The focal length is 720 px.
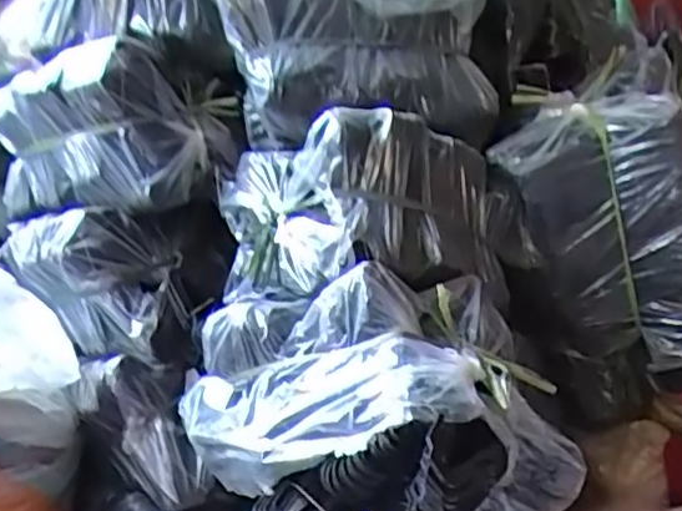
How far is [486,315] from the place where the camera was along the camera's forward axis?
967mm

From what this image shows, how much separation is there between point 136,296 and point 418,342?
501mm

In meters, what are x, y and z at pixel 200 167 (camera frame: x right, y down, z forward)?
(-0.234, -0.146, 1.191)

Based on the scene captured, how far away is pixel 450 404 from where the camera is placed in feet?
2.546

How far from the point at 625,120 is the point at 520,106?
19.0 cm

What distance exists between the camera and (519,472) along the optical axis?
0.816m

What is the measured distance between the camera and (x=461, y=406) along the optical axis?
0.777 metres

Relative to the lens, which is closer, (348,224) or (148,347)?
(348,224)

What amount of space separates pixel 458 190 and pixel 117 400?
23.43 inches

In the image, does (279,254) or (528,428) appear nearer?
(528,428)

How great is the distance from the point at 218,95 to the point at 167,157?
174 millimetres

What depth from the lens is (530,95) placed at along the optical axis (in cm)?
124.9

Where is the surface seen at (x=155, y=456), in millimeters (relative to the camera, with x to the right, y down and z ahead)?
(-270, 293, 1041)

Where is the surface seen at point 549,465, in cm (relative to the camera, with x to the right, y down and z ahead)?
(23.8, 24.0, 82.2)

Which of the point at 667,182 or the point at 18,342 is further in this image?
the point at 667,182

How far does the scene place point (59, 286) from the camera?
116.9 centimetres

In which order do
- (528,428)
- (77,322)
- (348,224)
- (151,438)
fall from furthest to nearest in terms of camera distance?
1. (77,322)
2. (151,438)
3. (348,224)
4. (528,428)

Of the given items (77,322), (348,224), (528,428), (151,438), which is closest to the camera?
(528,428)

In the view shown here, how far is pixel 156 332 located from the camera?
114.9 centimetres

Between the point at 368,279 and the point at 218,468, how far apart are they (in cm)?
32.7

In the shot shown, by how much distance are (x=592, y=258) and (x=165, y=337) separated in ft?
2.263

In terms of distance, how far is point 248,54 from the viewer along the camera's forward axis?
1084 millimetres

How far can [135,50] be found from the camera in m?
1.209
